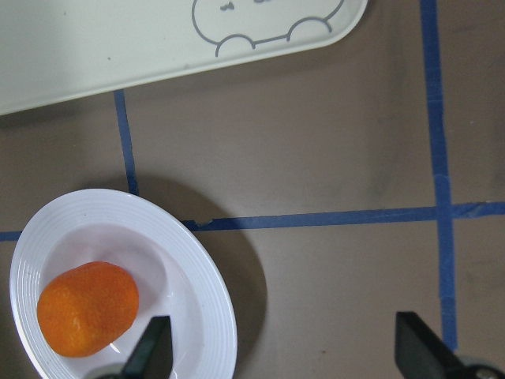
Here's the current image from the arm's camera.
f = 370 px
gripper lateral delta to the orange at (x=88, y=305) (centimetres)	left by 13.7
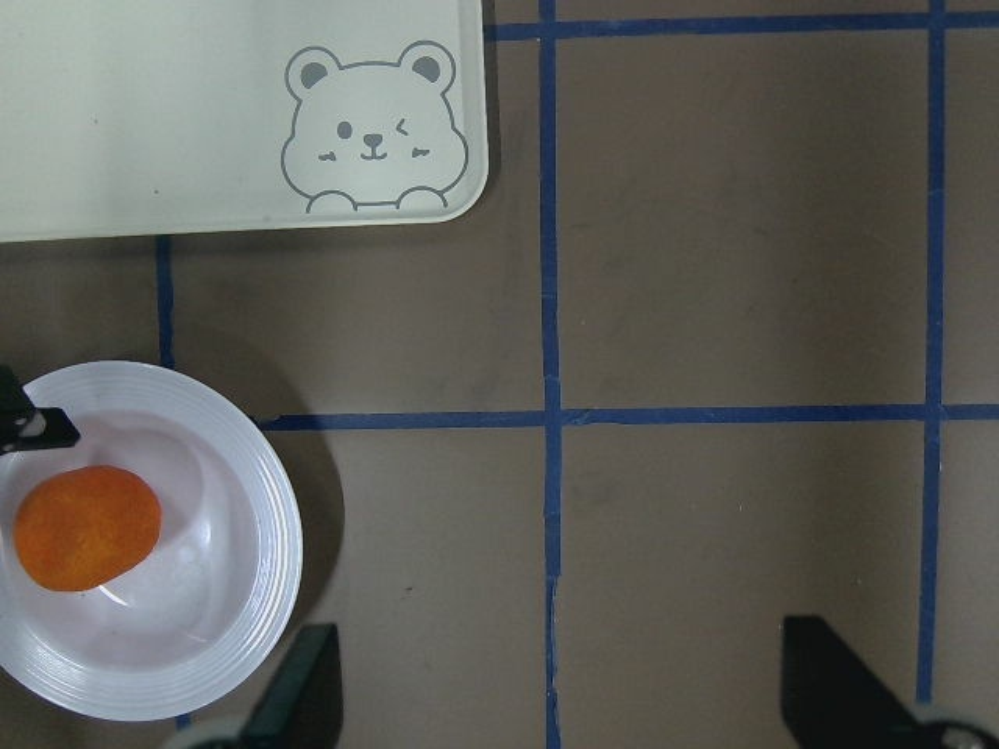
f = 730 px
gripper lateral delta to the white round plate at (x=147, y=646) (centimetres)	left by 24.1
